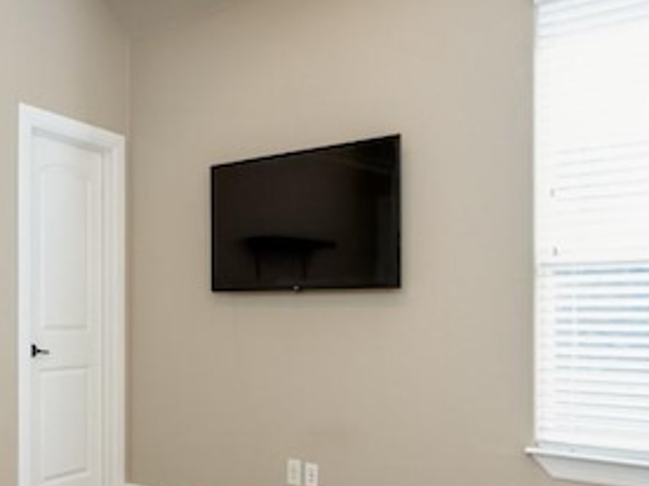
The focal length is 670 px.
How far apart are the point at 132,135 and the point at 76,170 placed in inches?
16.3

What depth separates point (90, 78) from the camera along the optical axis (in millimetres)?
3711

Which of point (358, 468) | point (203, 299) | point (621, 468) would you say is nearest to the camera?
point (621, 468)

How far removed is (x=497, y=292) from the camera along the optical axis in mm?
2838

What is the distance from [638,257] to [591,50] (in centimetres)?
80

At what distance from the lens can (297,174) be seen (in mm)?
3299

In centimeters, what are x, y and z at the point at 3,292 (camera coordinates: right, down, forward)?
(-157, 24, 309)

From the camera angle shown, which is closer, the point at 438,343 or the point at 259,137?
the point at 438,343

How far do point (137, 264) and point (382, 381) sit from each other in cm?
164

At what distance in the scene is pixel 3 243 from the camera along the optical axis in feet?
10.2

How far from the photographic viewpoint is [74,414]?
11.5 ft

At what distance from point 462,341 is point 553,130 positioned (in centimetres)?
89

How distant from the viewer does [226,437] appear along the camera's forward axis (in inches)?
134

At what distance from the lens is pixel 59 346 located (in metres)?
3.48

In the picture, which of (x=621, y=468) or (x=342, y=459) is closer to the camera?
(x=621, y=468)

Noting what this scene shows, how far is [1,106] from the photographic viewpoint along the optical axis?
3.17 metres

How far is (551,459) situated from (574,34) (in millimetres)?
1625

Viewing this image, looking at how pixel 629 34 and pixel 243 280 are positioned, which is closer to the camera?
pixel 629 34

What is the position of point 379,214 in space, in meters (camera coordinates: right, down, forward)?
(0.22, -0.11, 3.07)

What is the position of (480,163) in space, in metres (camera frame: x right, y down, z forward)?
(0.61, -0.30, 2.94)

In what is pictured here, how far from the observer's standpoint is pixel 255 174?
3.43m

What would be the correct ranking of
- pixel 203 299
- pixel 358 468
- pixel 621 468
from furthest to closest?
1. pixel 203 299
2. pixel 358 468
3. pixel 621 468

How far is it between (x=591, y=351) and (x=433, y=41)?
4.73 ft
